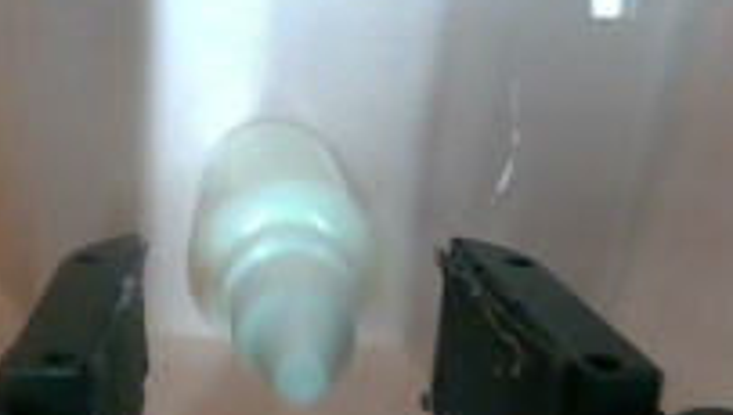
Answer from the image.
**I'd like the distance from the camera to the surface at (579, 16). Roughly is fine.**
17 cm

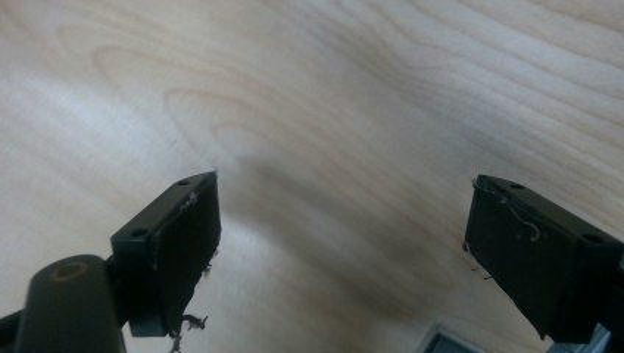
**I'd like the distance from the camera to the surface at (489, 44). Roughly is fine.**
11 cm

